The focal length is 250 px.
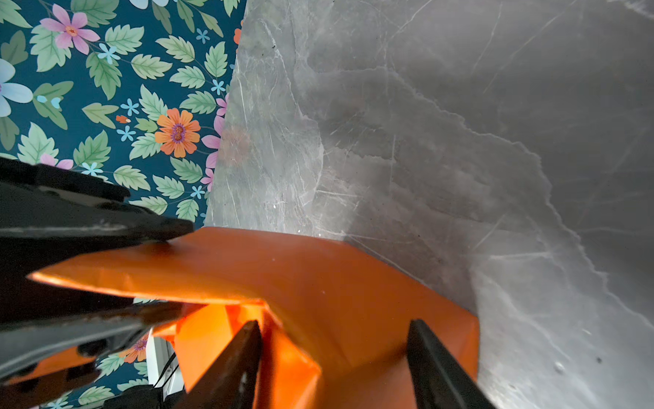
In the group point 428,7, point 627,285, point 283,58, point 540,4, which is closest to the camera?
point 627,285

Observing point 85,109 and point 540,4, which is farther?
point 85,109

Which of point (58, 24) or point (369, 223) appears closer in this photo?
point (369, 223)

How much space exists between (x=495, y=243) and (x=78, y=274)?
0.201 m

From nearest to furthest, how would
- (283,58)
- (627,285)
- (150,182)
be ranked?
(627,285)
(283,58)
(150,182)

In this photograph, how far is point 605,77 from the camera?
0.389 ft

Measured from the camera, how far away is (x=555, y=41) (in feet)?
0.440

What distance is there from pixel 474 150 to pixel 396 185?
6.3cm

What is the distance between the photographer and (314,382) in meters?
0.071

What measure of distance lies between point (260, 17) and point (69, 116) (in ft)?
1.330

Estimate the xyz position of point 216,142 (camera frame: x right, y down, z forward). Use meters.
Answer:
(-0.287, -0.152, 0.645)

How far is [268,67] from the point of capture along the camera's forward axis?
1.356 ft

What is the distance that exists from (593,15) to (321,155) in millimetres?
223

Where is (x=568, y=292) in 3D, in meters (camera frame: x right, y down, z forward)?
(0.124, 0.042, 0.126)

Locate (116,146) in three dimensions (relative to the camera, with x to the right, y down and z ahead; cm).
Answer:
(-44.9, -11.7, 53.4)

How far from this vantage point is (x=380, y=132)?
22.4 cm

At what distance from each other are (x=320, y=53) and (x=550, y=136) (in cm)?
26.0

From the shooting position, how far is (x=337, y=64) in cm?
27.7

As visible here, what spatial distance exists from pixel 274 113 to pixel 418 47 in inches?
9.44

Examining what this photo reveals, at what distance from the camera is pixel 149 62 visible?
0.522m

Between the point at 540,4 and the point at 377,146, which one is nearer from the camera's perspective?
the point at 540,4

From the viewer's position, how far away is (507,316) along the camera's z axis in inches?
5.72

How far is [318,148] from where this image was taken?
29.1cm
